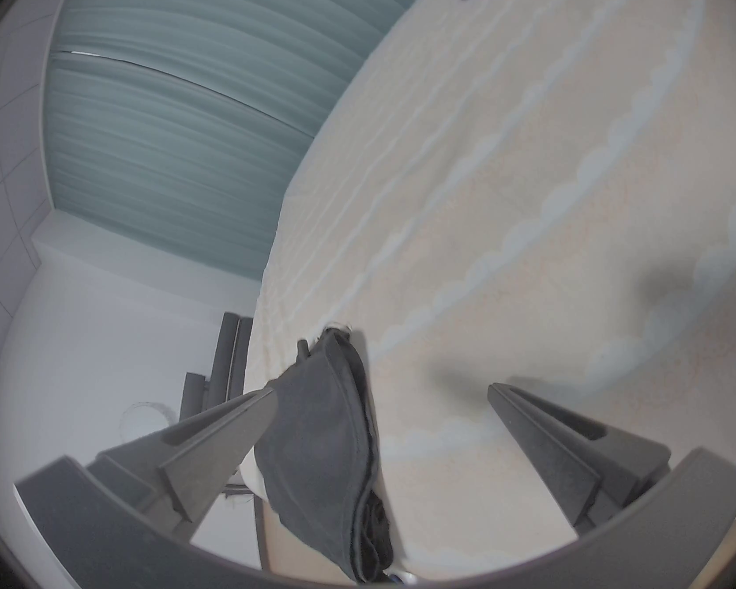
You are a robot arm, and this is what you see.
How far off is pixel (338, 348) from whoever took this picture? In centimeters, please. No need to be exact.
20 cm
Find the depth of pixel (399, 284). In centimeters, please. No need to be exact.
19 cm
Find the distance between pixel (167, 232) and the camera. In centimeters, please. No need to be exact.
168 cm
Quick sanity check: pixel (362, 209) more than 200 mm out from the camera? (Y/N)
Y
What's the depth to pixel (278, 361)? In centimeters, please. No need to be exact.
41 cm
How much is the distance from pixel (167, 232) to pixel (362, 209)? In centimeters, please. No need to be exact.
238 cm
